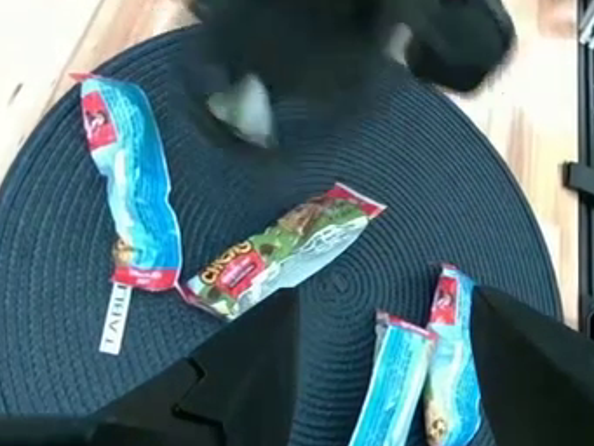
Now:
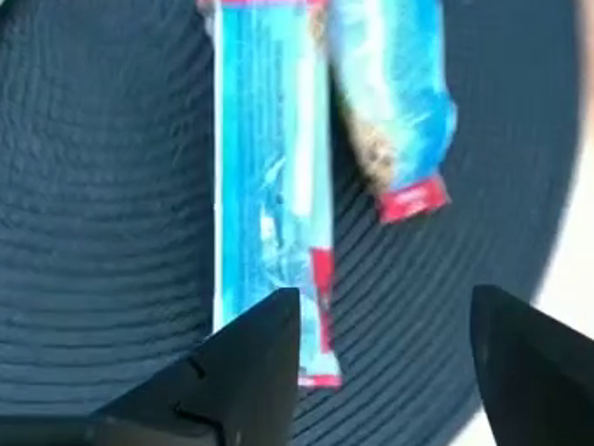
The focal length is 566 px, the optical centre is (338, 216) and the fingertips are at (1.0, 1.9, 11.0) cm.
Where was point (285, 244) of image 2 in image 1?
out of view
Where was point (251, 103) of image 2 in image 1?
[390, 376]
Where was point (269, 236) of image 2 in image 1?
[377, 441]
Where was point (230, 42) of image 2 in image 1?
[390, 343]
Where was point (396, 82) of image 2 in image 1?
[456, 394]
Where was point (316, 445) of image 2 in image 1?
out of view
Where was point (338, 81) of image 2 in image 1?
[429, 380]
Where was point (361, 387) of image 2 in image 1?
out of view
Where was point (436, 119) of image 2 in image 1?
[470, 421]
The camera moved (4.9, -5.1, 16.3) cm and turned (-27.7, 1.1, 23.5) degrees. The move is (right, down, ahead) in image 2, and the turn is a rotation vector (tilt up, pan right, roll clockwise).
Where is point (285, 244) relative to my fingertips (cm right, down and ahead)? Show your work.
Same point in image 1: out of view, so can't triangulate
Depth by eye ≈ 16.3 cm
Right of the camera = (x - centre x) × depth / focal length = (285 - 338) × 16.3 / 566 = -1.5 cm
Down from the camera = (y - centre y) × depth / focal length = (244 - 216) × 16.3 / 566 = 0.8 cm
Offset = (right, down, depth) - fingertips = (-1.5, 0.8, 16.3) - (1.0, 1.9, 11.0) = (-2.5, -1.1, 5.3) cm
Would the fingertips close on that exact spot? no
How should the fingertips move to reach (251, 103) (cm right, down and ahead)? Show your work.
Same point in image 1: (390, 376)
Lens distortion: small
Without the rotation = (390, 376) rotated by (27.7, -1.1, -23.5) degrees = (382, 72)
Parallax in x = 382 - 251 = 131 px
Pixels from centre = 382 - 338 = 44 px
Depth = (focal length × move right - pixels from centre × move ahead) / parallax = (566 × 4.9 - 44 × 16.3) / 131 = (2773.4 - 717.2) / 131 = 2056.2 / 131 = 15.7 cm
Right of the camera = (x - centre x) × depth / focal length = (251 - 338) × 15.7 / 566 = -2.4 cm
Down from the camera = (y - centre y) × depth / focal length = (103 - 216) × 15.7 / 566 = -3.1 cm
Offset = (right, down, depth) - fingertips = (-2.4, -3.1, 15.7) - (1.0, 1.9, 11.0) = (-3.4, -5.0, 4.7) cm
Would the fingertips close on that exact spot? no
